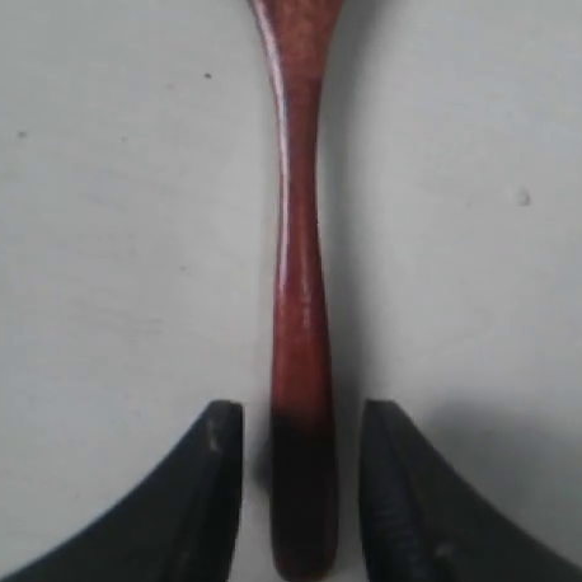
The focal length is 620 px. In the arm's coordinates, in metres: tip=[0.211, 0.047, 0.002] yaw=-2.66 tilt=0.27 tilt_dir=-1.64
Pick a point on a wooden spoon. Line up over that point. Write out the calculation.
Wooden spoon: at (295, 26)
Where the gripper would land: (301, 431)
Error right in the picture ≈ -0.003 m
Error up in the picture ≈ 0.079 m
Picture right, in the arm's axes = (cos(yaw), sin(yaw)) = (cos(-2.66), sin(-2.66)) = (-0.886, -0.463)
Picture up, in the arm's axes = (-sin(yaw), cos(yaw)) = (0.463, -0.886)
Move = error right * picture right + error up * picture up = -0.003 * (-0.886, -0.463) + 0.079 * (0.463, -0.886) = (0.039, -0.069) m
Target = tip + move = (0.211, 0.047) + (0.039, -0.069) = (0.250, -0.022) m
Distance to move = sqrt(0.039^2 + (-0.069)^2) = 0.079 m
Lined up to begin with (within 0.02 m)? 0.079 >= 0.02, so no
